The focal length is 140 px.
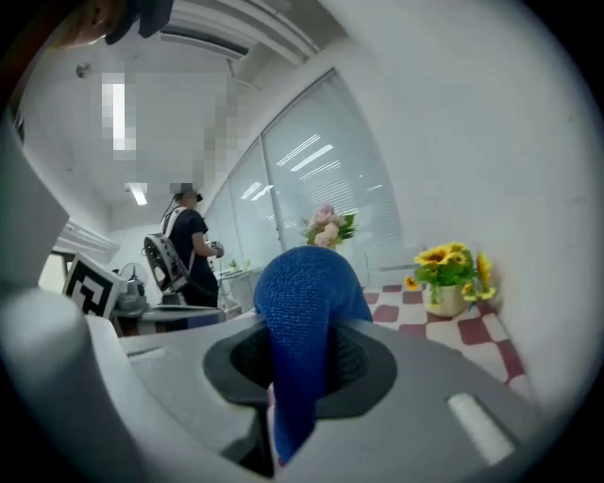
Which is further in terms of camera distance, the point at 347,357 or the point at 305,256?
the point at 305,256

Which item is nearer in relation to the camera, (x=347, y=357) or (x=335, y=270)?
(x=347, y=357)

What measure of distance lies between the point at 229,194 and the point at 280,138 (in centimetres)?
133.2

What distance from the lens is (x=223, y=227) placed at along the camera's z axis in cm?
244.5

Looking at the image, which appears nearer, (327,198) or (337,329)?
(337,329)

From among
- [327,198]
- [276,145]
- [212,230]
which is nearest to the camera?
[327,198]

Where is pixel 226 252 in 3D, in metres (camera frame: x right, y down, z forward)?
(-1.408, 0.177, 2.456)

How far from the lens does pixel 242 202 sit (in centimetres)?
188.3

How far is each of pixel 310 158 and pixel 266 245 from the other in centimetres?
103.1

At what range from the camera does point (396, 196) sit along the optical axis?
69.8 cm

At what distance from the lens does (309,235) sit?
0.543m

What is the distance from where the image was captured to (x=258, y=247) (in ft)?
5.709

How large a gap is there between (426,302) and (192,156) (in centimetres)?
413.3

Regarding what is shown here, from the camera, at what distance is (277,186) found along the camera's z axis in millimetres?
1373

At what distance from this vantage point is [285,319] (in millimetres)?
78

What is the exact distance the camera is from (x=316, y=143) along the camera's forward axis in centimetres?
101.7

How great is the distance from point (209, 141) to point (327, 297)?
11.697ft

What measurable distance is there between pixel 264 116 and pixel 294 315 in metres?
2.039

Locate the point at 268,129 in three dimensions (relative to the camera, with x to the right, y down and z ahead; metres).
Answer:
(-0.393, -1.298, 1.355)

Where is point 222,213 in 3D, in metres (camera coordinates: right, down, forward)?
(-1.500, -0.544, 2.417)

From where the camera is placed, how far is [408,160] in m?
0.613

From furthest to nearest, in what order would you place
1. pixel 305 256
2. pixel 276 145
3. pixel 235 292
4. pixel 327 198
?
pixel 235 292
pixel 276 145
pixel 327 198
pixel 305 256

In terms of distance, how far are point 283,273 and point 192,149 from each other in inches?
150.93
